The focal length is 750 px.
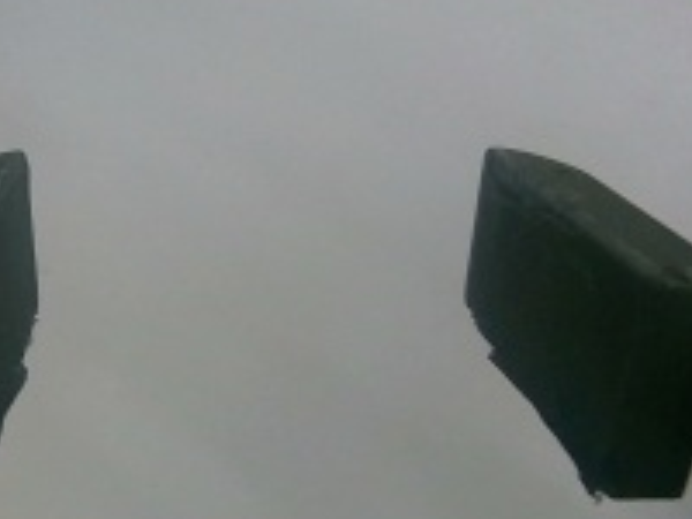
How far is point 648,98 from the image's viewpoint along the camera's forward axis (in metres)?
0.31

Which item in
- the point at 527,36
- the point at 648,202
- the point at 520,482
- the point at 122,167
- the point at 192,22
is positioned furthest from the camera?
the point at 527,36

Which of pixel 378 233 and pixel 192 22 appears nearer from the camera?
pixel 378 233

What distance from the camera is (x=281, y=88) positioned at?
29.2 centimetres

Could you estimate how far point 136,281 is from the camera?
23.3cm

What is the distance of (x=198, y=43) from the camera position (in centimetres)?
30.0

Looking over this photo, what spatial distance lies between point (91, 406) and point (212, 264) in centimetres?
6.0

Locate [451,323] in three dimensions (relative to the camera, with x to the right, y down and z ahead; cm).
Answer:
(3.1, 1.9, 24.4)

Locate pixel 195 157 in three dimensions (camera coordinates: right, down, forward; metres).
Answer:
(-0.055, -0.037, 0.266)

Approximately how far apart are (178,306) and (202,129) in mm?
76

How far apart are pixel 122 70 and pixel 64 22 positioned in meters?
0.04

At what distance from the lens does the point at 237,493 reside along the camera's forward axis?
0.20 metres

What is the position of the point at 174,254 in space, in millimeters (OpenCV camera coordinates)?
(-56, -2, 242)

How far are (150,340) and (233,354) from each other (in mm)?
25

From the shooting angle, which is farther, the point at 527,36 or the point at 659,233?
the point at 527,36

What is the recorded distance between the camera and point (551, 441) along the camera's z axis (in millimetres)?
227

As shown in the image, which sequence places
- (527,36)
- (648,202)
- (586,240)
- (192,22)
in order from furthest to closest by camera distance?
(527,36)
(192,22)
(648,202)
(586,240)

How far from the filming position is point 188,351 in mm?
223

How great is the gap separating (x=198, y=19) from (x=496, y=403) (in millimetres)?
193

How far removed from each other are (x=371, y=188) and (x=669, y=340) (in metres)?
0.20

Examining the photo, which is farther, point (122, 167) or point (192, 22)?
point (192, 22)

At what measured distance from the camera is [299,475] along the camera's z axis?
0.21 m

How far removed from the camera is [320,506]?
0.20m
